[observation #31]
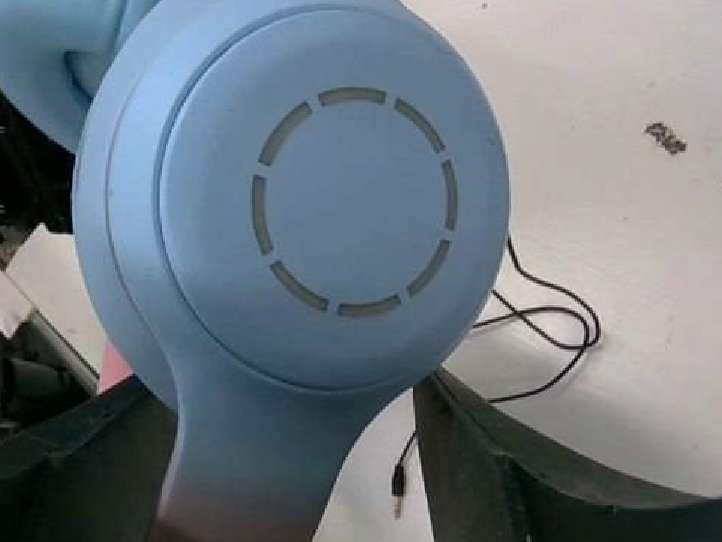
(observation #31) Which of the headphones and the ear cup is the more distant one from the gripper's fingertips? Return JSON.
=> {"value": "ear cup"}
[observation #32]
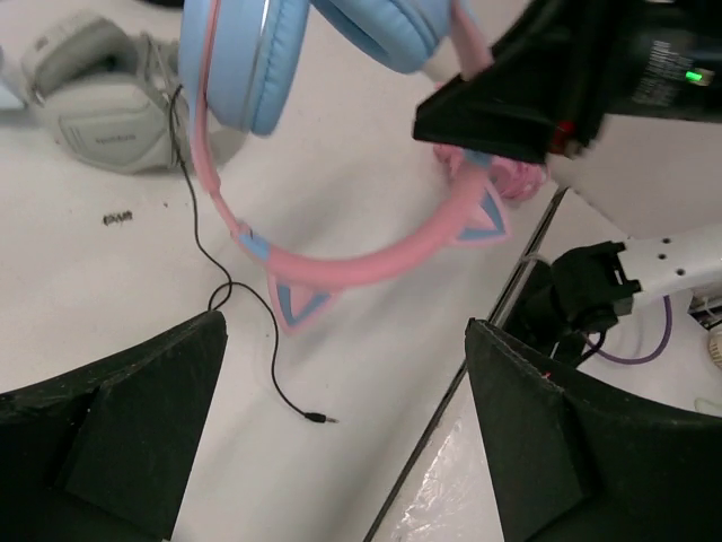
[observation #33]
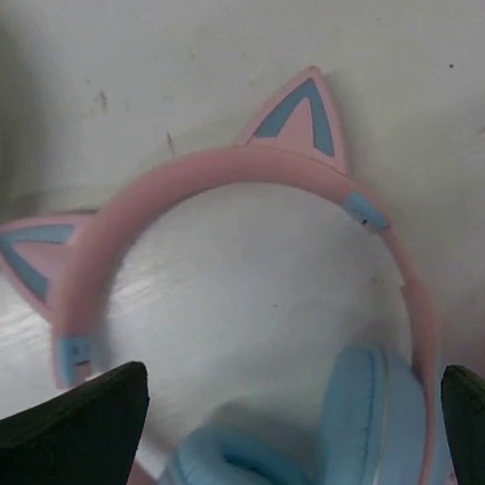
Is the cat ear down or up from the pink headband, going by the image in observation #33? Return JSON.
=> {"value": "up"}
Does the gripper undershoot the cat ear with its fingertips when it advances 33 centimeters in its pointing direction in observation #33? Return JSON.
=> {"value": false}
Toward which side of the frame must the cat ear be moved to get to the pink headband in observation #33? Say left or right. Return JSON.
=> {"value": "left"}
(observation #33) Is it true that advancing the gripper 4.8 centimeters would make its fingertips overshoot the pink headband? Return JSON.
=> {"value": false}
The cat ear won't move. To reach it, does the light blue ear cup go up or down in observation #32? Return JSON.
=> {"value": "down"}
